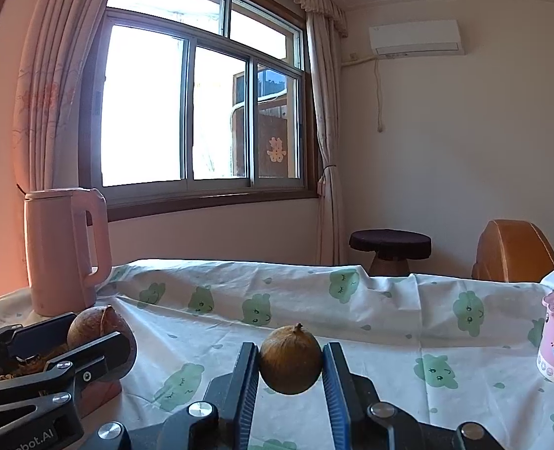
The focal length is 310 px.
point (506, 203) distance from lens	183 centimetres
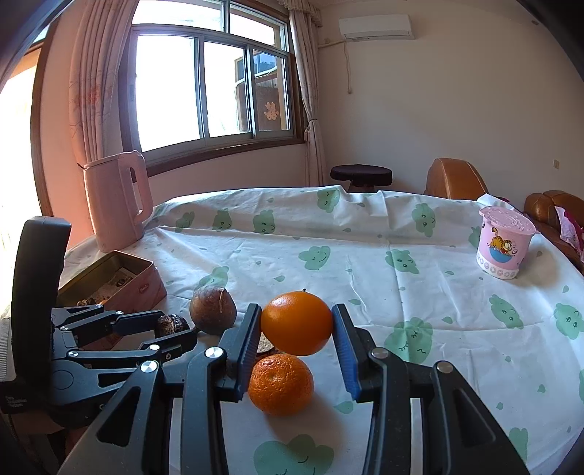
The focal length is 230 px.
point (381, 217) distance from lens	35 centimetres
